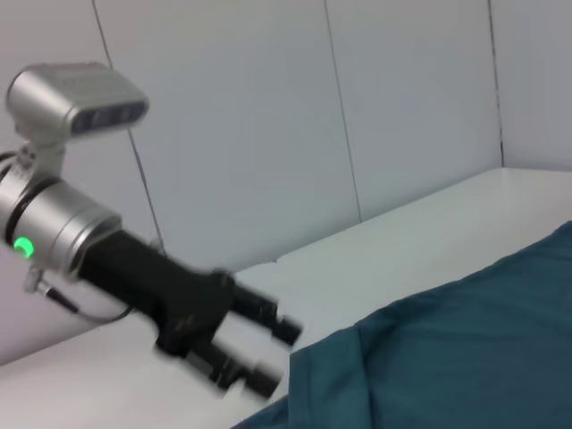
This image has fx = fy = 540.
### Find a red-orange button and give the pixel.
I'd need a view that shows the red-orange button, and this one doesn't.

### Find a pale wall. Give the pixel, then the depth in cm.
(402, 107), 106 centimetres

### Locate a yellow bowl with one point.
This image doesn't seem to have a yellow bowl in it.

